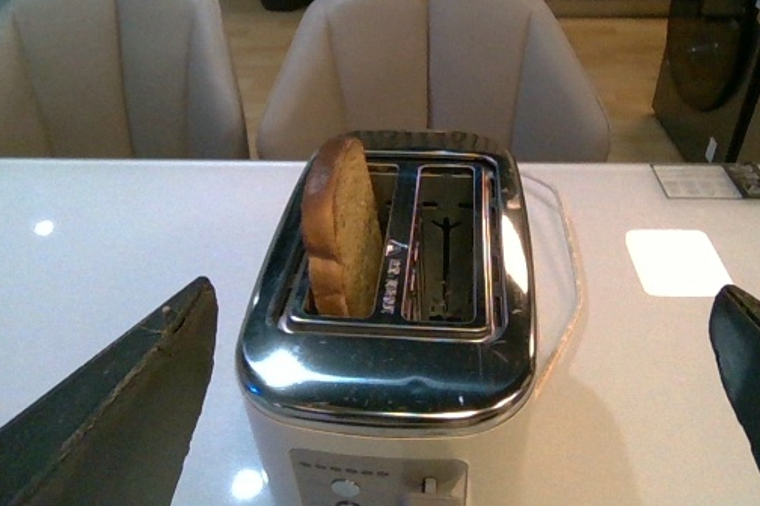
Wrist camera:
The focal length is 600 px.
[INFO] end-effector offset to the lever near 429,499 (cm): 0.1 left, 20.0 down and 8.6 forward
[INFO] left or right from the fingertips to the bread near 341,228: left
[INFO] gripper-frame vertical shift to the toaster near 397,359 (cm): 14.7 down
[INFO] the bread near 341,228 depth along approach from the jaw tips (cm): 19.2
[INFO] the toaster near 397,359 left-right relation to gripper: left
[INFO] the toaster near 397,359 depth (cm): 28.0
